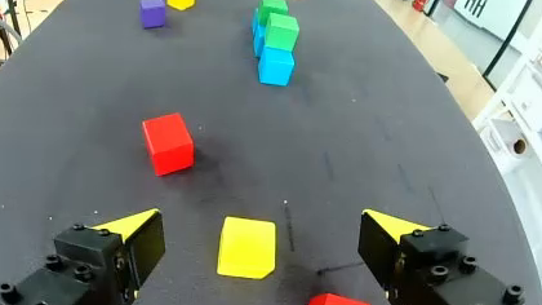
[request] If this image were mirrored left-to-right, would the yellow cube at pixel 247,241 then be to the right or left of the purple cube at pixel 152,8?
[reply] Left.
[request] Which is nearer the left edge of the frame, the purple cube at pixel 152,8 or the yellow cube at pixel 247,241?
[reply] The purple cube.
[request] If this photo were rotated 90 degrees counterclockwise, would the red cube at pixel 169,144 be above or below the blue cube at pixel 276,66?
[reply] Below.
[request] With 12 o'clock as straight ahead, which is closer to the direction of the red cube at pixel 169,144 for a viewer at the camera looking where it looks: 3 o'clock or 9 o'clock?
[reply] 9 o'clock.
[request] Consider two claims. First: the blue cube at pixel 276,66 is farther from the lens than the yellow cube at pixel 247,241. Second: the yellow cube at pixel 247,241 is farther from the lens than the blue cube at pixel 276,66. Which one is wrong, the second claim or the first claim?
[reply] The second claim.
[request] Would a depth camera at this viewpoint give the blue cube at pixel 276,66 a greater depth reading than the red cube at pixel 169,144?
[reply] Yes.
